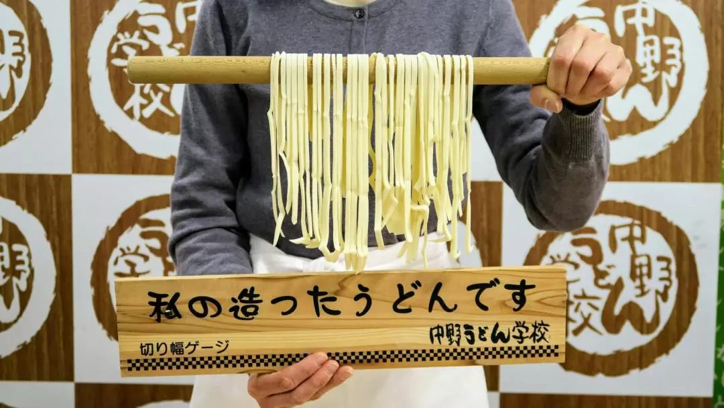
Distance, the wooden rolling pin near (263, 70) to the wooden sign board near (340, 321)? In centimetres, please. Straight line: 29.0 cm.
distance camera the spot at (222, 300)
In centimetres, please. The spot at (222, 300) sits about 109.5 cm away.
Calculate the distance from the spot at (285, 127) to the spot at (222, 300). In centimetres, please. My estimate is 20.5 cm.
From the camera, how far is the wooden rolling pin? In centimetres, please. I'd estimate 106.0 cm.
How far back from the lens is the wooden sign board? In centimetres, please. It's roughly 110.3 cm from the lens.
the depth at the spot at (590, 121)? In centimetres, please. Approximately 111.7 cm.
